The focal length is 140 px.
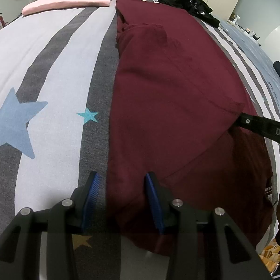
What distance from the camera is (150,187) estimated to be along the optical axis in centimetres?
10.1

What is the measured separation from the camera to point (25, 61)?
6.14 inches

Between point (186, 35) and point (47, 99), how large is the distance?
330mm

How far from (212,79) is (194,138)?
129 millimetres

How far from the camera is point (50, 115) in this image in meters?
0.14

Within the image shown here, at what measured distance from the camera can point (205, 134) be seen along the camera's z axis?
0.490 ft

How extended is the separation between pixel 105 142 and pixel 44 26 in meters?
0.34

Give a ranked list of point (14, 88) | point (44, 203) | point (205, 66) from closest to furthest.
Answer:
point (44, 203) < point (14, 88) < point (205, 66)

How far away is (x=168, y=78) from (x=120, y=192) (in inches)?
5.52

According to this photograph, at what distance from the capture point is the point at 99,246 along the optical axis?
0.10 meters

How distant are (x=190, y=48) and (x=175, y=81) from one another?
0.14 meters

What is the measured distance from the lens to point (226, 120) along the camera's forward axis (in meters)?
0.16

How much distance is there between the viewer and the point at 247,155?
0.483ft

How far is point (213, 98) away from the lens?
172 millimetres

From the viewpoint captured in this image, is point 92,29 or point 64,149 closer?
point 64,149

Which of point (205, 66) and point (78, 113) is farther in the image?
point (205, 66)

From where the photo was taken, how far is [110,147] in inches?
5.19

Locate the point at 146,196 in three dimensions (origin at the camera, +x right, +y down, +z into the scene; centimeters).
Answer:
(0.6, 4.7, 11.5)

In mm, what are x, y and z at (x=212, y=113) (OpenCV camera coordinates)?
(91, -32, 162)

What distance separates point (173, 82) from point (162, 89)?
2.1cm

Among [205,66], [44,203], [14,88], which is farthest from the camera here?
[205,66]

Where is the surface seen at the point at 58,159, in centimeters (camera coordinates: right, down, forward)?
(-7.7, 1.9, 12.1)
